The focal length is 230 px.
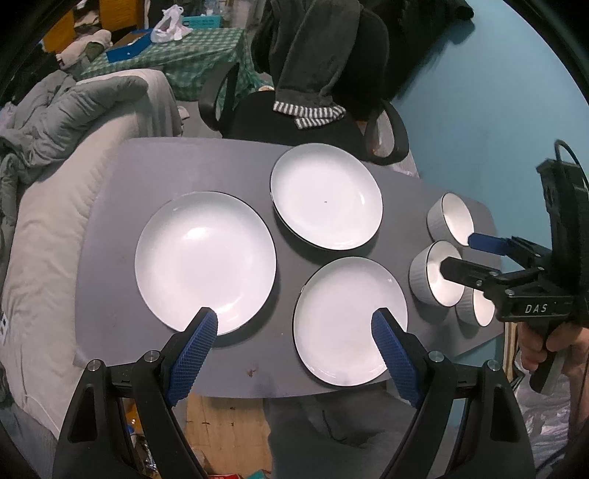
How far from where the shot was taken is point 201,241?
0.892 feet

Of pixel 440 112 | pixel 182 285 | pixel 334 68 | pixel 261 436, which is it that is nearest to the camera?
pixel 182 285

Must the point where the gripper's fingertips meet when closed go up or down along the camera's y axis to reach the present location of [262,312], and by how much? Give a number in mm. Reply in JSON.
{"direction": "down", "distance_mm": 46}

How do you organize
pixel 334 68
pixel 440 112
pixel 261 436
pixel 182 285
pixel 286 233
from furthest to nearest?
pixel 261 436
pixel 440 112
pixel 334 68
pixel 286 233
pixel 182 285

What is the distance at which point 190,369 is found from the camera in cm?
7.8

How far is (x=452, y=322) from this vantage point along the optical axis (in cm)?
35.1

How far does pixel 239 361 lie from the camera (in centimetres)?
25.3

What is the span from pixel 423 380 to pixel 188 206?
0.29m

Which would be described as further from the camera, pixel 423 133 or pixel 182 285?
pixel 423 133

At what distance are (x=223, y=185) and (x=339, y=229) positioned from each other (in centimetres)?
18.1

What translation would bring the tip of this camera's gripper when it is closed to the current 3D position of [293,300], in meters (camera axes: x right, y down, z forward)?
(0.001, 0.033, 0.160)

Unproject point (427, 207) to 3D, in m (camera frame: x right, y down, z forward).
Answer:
(0.280, -0.086, 0.406)

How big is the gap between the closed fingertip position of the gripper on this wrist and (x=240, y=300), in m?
0.15

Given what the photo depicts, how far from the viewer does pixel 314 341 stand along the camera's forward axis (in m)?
0.27

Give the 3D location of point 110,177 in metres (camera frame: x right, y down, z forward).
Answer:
(-0.290, -0.114, 0.260)

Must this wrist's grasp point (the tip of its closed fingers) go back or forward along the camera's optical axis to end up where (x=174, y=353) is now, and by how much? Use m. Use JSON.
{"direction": "back", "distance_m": 0.057}

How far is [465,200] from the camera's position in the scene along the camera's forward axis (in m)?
0.46

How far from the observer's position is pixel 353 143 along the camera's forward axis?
0.70 metres

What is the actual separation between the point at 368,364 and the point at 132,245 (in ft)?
1.19

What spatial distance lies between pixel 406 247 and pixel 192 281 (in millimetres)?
342

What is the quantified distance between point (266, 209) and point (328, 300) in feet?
0.50

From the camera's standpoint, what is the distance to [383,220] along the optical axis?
36.3 cm

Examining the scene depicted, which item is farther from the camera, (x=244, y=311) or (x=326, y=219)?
(x=326, y=219)

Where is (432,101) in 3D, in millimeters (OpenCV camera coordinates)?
(597, -626, 673)

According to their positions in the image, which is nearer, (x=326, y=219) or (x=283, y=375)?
(x=283, y=375)

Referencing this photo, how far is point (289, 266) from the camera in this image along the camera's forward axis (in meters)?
0.30

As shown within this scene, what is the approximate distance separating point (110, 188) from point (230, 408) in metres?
0.94
